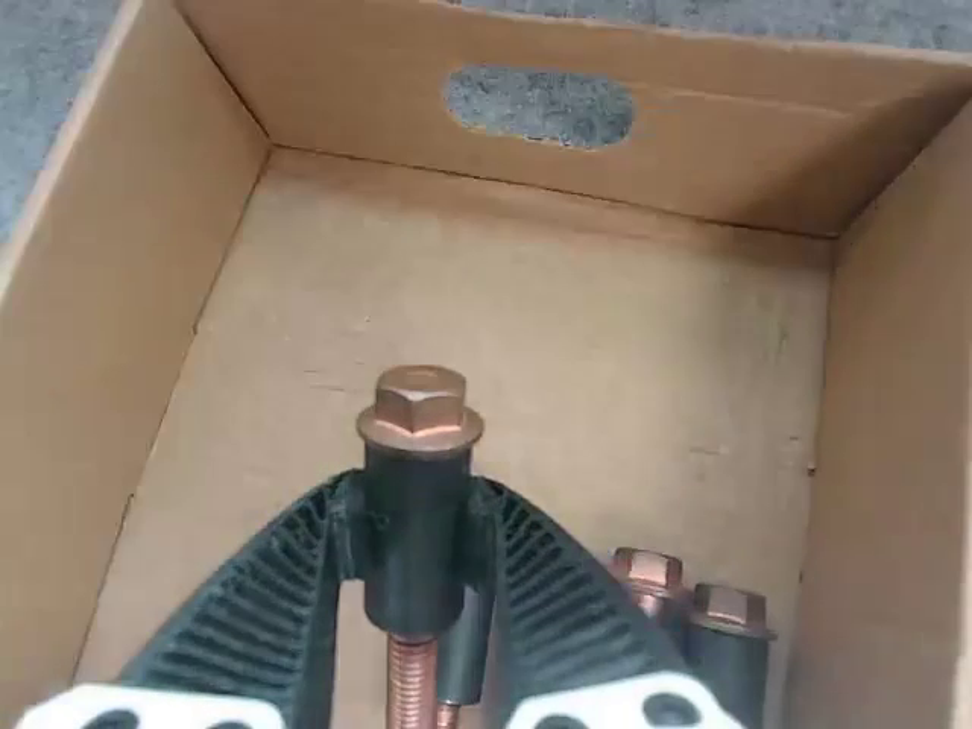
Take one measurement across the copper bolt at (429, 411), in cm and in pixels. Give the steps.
True size ~ 1.9 cm
Opposite edges: (373, 400), (483, 423)
Size in the image = sqrt((483 - 373)**2 + (423 - 400)**2) = 112 px
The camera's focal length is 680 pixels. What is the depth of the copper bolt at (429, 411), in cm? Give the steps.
Depth = focal length * true size / size in the image = 680 * 1.9 / 112 = 11.5 cm
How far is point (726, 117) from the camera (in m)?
0.173
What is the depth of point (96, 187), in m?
0.173
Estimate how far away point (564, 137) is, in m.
0.219
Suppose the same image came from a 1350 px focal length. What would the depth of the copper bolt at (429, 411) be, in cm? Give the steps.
Depth = focal length * true size / size in the image = 1350 * 1.9 / 112 = 22.9 cm
